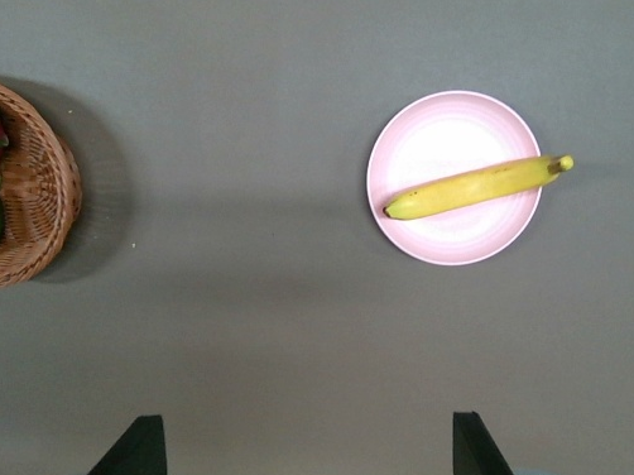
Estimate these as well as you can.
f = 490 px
[request] What's the move from fingertips to the banana, per gripper axis?
[reply] Right by 14.9 centimetres / up by 7.4 centimetres / forward by 38.8 centimetres
